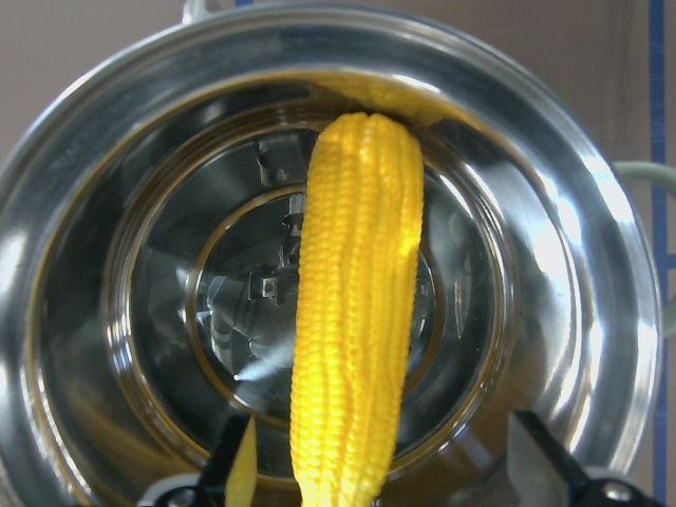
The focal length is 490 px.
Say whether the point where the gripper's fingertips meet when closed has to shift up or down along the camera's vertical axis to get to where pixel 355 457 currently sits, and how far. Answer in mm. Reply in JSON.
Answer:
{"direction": "down", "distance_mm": 22}

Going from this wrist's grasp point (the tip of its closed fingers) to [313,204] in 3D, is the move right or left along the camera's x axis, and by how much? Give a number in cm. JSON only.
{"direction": "left", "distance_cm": 2.4}

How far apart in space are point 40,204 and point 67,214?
10 mm

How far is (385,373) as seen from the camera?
0.197 m

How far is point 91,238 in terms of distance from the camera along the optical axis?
0.183 metres

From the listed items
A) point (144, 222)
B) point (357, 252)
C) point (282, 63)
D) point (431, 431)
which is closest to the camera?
point (282, 63)

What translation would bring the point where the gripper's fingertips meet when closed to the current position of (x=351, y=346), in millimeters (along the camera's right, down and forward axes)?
(-8, -21, 31)

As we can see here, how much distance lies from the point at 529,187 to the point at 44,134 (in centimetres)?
16.2

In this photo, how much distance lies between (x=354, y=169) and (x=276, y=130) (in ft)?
0.160

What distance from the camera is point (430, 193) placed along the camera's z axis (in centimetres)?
23.2

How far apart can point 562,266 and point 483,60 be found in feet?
0.281

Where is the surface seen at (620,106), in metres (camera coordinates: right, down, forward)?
(0.166, -0.087, 0.290)

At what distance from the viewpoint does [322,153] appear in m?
0.199

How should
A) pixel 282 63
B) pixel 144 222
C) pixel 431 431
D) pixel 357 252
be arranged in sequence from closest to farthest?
pixel 282 63 < pixel 357 252 < pixel 144 222 < pixel 431 431

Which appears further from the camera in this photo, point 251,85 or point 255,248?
point 255,248

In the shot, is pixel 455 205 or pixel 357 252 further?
pixel 455 205

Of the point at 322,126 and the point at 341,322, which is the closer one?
the point at 341,322

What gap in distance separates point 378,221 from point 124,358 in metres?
0.128

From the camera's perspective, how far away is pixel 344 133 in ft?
0.635

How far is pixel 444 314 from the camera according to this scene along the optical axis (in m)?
0.252

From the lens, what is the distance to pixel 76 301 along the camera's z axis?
0.188m

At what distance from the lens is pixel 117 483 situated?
191 millimetres

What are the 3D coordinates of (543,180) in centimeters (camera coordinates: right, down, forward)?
(7.1, -2.6, 17.2)

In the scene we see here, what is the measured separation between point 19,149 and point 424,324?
19.1 cm

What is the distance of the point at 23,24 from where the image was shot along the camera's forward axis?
0.262 meters

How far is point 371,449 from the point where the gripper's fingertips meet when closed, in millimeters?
38

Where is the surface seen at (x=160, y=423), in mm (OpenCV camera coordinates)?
(-84, 78, 223)
